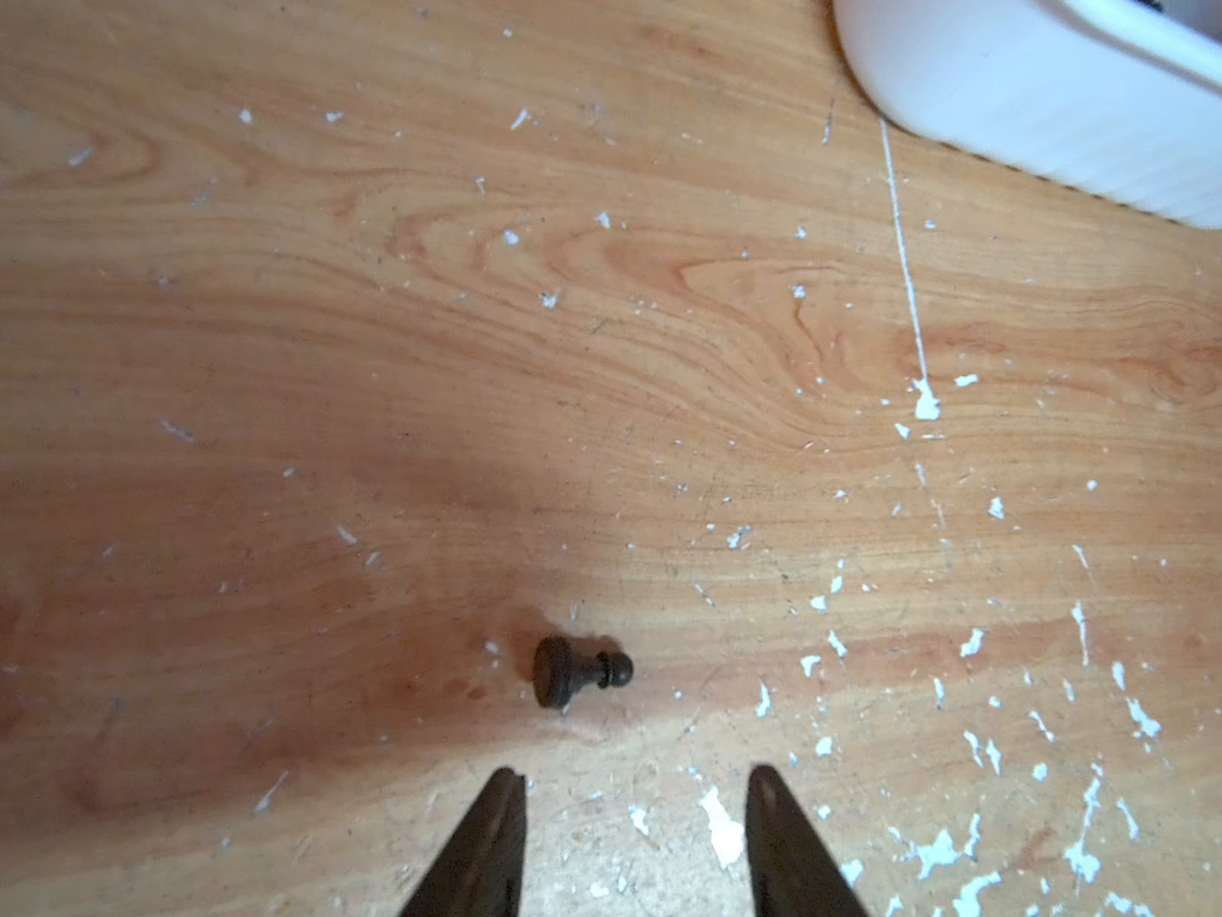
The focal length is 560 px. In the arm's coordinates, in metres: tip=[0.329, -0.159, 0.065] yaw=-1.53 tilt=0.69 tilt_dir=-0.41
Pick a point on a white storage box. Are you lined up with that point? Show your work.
White storage box: pixel (1115, 98)
Where the gripper would land if lowered straight down: (567, 721)
Offset right in the picture ≈ 0.147 m
Offset up in the picture ≈ 0.160 m
Picture right, in the arm's axes = (cos(yaw), sin(yaw)) = (cos(-1.53), sin(-1.53)) = (0.041, -0.999)
Picture up, in the arm's axes = (-sin(yaw), cos(yaw)) = (0.999, 0.041)
Move = offset right · picture right + offset up · picture up = 0.147 · (0.041, -0.999) + 0.160 · (0.999, 0.041) = (0.166, -0.140) m
Goal = tip + move = (0.329, -0.159) + (0.166, -0.140) = (0.495, -0.299) m
Distance to move = √(0.166² + (-0.140)²) = 0.217 m
Lined up (within 0.02 m)? 0.217 ≥ 0.02, so no
